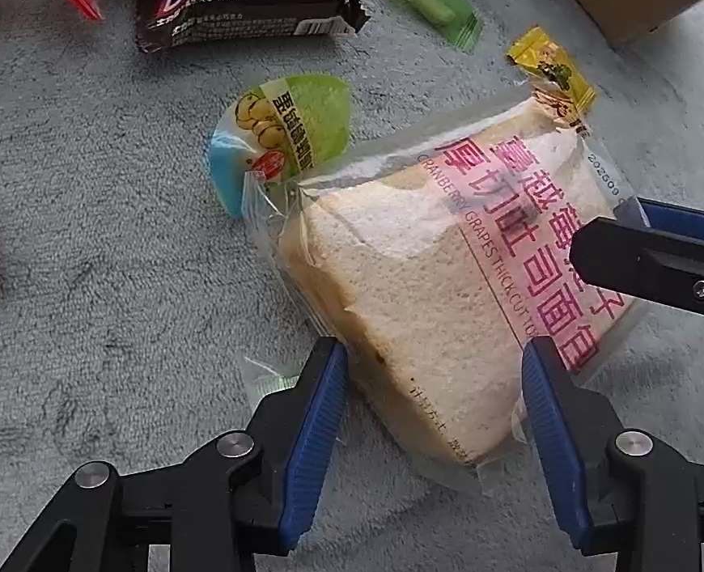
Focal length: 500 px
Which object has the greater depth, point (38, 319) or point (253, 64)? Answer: point (253, 64)
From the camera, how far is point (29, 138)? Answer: about 117 millimetres
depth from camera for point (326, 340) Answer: about 120 millimetres
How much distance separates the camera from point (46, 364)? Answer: about 111 millimetres
